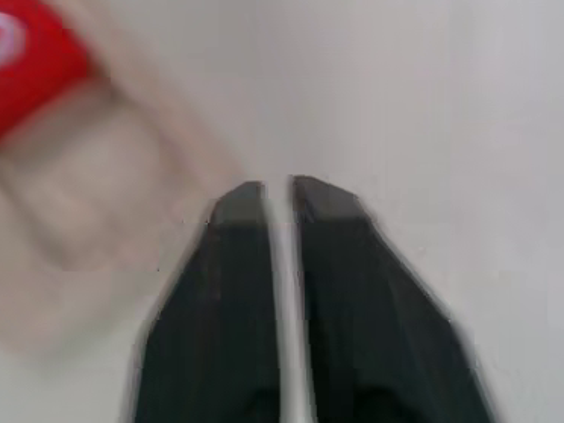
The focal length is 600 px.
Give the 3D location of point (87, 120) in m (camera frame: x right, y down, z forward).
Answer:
(-0.041, -0.019, 0.123)

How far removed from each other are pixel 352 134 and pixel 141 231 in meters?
0.053

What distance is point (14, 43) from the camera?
4.69 inches

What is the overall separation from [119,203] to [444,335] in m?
0.075

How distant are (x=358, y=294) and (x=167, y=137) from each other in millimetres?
69

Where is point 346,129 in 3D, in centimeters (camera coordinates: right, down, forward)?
(1.5, -1.9, 13.9)

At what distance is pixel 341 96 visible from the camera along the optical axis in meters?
0.141

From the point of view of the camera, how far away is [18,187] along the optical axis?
0.392ft

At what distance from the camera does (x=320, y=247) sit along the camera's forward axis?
0.075 m

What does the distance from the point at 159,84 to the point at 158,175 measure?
0.021 m

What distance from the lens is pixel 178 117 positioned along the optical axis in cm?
12.7

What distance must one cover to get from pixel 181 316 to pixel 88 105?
72 mm

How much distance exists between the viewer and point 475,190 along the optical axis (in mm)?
140

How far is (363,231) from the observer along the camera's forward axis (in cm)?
7.8

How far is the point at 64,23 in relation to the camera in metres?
0.121

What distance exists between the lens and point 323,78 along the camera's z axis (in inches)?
5.60

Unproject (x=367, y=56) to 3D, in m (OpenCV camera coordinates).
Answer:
(0.021, -0.038, 0.145)
